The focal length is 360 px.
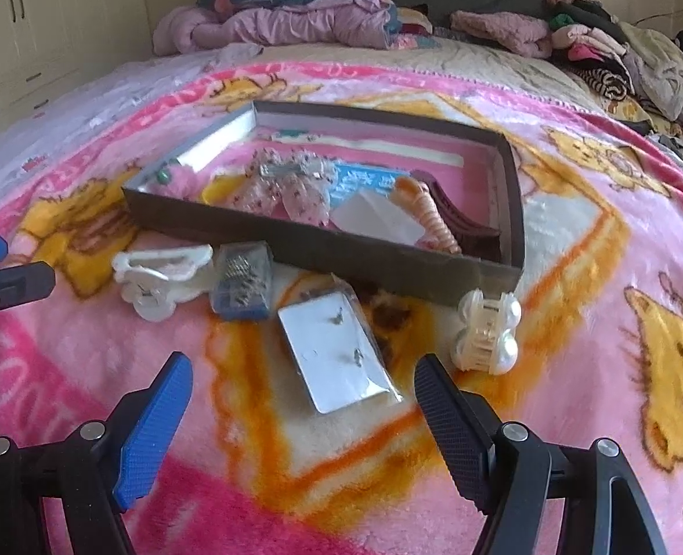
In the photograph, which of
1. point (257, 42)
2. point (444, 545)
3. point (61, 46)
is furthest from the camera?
point (61, 46)

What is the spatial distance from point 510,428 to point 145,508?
0.526 ft

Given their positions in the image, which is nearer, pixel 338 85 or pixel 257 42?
pixel 338 85

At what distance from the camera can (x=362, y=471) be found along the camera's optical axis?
0.479 feet

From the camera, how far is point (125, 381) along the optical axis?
172 mm

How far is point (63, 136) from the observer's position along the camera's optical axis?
0.50 m

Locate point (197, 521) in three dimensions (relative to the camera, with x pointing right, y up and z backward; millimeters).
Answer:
(-62, -112, -124)

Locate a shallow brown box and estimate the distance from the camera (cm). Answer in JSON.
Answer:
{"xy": [365, 259], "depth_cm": 20.7}

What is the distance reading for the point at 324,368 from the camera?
17.4cm

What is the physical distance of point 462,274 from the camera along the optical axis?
19.2cm

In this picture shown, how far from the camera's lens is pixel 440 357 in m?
0.19

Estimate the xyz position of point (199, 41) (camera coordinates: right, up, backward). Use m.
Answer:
(-0.585, 1.022, -1.203)

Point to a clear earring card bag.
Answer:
[338, 349]

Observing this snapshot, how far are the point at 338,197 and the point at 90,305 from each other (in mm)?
211

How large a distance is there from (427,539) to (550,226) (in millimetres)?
256

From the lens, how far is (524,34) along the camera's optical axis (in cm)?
113.4

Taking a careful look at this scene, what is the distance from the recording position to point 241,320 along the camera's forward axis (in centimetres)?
20.2

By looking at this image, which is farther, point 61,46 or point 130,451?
point 61,46

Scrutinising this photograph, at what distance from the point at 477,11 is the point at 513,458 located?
2.06 meters
